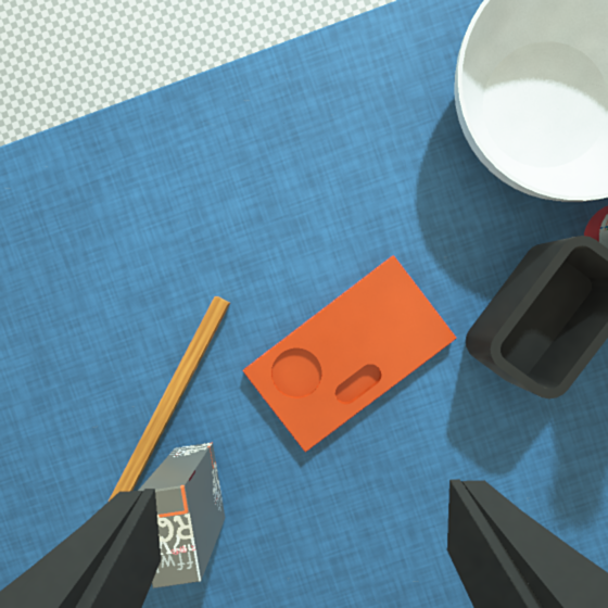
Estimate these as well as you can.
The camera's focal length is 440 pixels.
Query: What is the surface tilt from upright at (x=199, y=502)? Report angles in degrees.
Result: 0°
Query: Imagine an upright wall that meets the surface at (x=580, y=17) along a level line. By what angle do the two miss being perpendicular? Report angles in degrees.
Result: 41°
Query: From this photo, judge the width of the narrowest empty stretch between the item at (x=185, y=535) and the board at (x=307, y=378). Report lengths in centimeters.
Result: 4.5 cm
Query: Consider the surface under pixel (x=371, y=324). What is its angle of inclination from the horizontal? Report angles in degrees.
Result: 0°
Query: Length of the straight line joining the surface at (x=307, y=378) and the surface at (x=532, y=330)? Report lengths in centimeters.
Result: 14.1 cm
